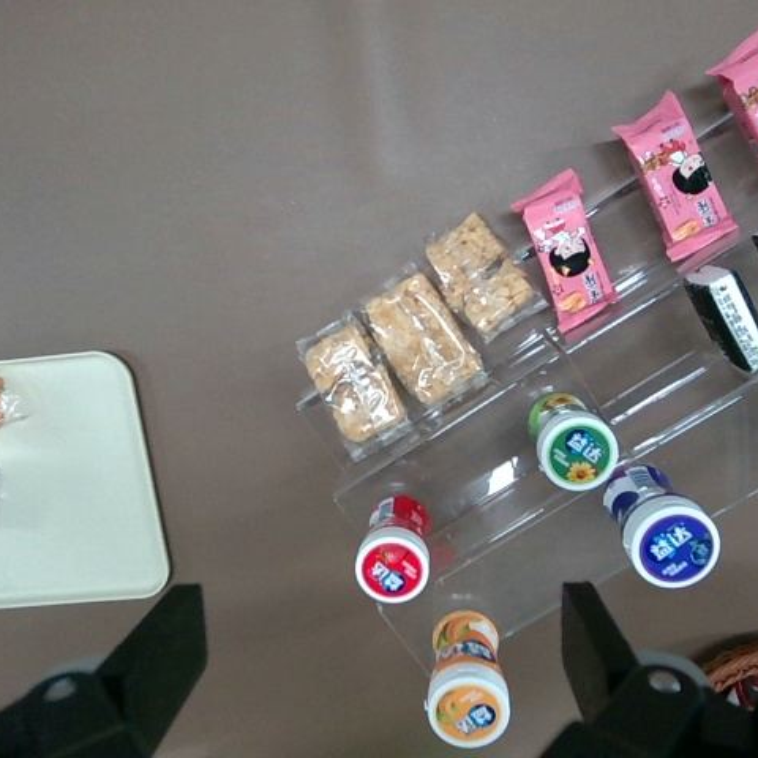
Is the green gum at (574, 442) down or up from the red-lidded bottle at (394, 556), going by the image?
up

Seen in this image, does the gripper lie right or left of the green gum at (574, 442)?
left

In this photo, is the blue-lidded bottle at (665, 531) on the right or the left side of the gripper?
right

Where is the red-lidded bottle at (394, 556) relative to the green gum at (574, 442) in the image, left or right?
left

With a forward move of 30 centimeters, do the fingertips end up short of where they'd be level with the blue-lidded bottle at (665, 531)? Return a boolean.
false

